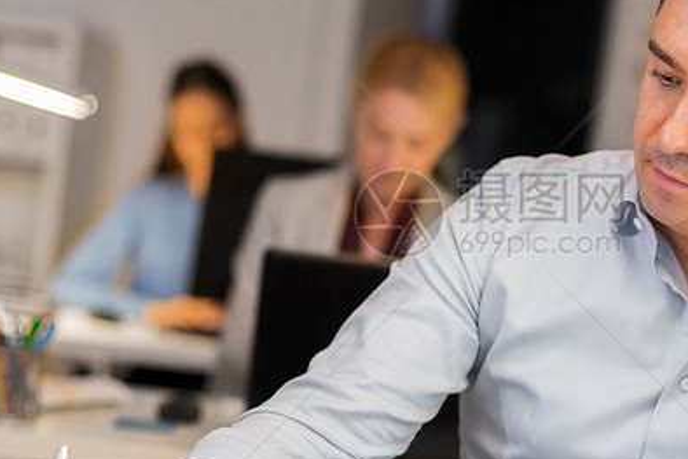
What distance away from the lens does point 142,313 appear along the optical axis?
12.9 feet

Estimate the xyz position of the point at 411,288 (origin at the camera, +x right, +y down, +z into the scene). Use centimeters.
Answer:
(6, 5, 128)

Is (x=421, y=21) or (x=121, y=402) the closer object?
(x=121, y=402)

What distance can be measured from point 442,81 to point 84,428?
0.77 meters

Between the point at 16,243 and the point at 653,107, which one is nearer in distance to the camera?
the point at 653,107

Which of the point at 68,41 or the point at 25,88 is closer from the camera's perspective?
the point at 25,88

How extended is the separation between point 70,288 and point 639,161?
3.01m

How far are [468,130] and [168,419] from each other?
860mm

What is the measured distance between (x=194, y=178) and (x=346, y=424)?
3116 mm

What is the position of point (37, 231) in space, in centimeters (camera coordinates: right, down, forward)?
(-107, 1, 503)

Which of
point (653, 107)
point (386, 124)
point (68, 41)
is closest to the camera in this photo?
point (653, 107)

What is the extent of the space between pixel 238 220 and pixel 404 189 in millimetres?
1622

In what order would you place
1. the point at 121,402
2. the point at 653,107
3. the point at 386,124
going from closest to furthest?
the point at 653,107 < the point at 386,124 < the point at 121,402

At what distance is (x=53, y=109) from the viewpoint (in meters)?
2.72

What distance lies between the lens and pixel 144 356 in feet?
11.4

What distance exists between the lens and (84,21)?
5234 millimetres

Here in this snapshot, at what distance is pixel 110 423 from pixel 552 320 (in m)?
1.04

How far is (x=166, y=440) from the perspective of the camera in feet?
6.57

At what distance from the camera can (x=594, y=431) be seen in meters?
1.24

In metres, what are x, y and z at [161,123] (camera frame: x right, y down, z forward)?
(-0.66, -0.39, 5.20)

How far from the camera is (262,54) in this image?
5.12 m

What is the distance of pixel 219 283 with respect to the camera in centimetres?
331

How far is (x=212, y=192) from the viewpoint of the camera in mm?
3145
